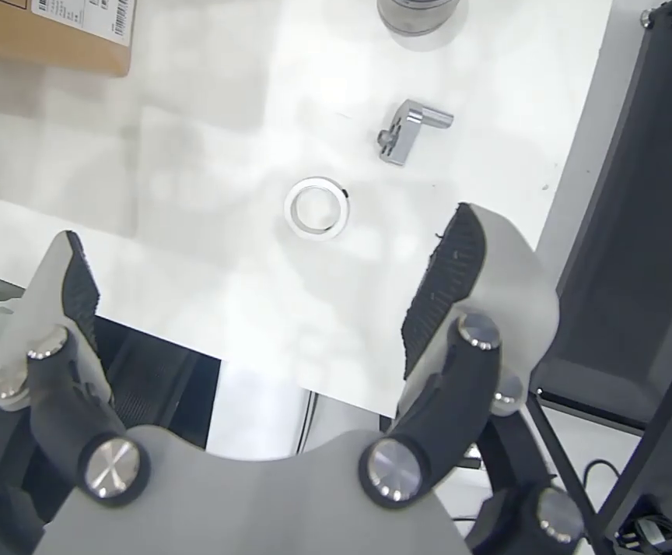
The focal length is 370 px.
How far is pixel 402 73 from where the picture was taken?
0.245 meters

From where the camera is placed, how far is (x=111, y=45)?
0.757 feet

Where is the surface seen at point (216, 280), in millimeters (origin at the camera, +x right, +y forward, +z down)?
(-106, 318, 4)

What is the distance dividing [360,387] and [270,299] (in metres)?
0.105

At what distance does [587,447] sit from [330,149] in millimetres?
987

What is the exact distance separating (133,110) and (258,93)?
4.57 inches

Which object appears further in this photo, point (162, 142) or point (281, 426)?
point (281, 426)

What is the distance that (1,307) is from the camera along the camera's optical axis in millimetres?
676

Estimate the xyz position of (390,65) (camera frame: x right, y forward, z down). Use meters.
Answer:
(0.038, 0.244, -0.146)

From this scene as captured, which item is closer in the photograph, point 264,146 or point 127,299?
point 264,146

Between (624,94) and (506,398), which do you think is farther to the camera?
(624,94)

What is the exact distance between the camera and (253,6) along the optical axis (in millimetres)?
238

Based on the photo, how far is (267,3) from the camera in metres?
0.236

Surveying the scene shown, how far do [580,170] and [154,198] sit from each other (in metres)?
0.795

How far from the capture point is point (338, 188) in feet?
0.900

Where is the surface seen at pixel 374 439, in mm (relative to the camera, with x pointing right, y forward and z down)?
(6, 70, 28)

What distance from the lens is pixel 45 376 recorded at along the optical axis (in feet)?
0.215

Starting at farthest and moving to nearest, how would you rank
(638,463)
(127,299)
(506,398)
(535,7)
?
(638,463) > (127,299) > (535,7) > (506,398)

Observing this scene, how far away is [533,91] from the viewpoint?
0.242 meters

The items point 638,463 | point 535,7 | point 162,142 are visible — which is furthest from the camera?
point 638,463

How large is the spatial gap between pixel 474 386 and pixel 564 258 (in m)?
0.852

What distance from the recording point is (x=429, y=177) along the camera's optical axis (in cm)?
26.9

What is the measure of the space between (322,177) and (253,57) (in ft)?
0.349
